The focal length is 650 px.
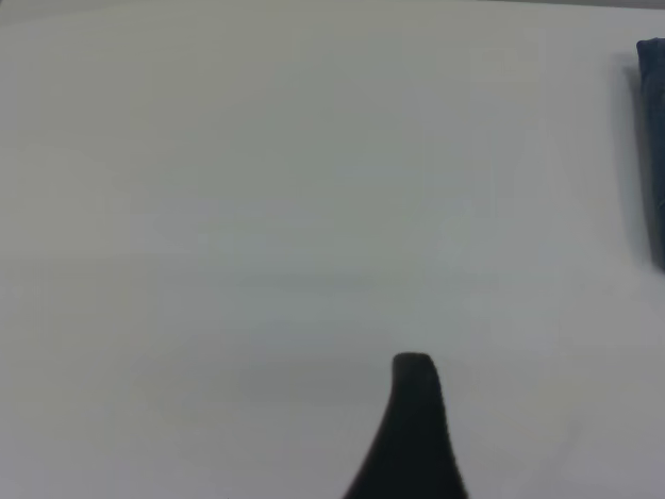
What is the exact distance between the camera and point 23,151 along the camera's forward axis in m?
0.575

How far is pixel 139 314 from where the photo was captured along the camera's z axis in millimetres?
487

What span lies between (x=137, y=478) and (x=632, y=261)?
404 mm

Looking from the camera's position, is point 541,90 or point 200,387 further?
point 541,90

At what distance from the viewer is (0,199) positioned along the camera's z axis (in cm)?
54.4

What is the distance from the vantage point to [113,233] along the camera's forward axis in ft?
1.735

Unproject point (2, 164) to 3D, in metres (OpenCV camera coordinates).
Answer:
(-0.281, -0.073, 0.566)

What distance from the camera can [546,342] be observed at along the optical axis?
0.482 m

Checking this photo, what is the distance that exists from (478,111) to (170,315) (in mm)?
344

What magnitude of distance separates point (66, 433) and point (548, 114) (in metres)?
0.493

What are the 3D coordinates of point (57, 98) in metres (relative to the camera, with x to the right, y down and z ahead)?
(-0.254, -0.140, 0.615)

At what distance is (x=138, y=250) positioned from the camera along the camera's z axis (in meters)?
0.520

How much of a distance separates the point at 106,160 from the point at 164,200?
7.0 centimetres

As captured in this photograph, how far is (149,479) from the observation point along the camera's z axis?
1.376ft

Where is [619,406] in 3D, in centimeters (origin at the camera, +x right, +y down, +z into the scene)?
(20.0, 11.0, 45.4)

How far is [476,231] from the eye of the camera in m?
0.540

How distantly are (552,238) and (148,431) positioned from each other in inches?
13.59

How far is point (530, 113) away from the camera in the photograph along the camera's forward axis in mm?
623

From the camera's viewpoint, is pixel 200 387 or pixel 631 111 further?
pixel 631 111

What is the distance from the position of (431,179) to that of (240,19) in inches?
11.07

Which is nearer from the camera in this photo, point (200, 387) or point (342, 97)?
point (200, 387)
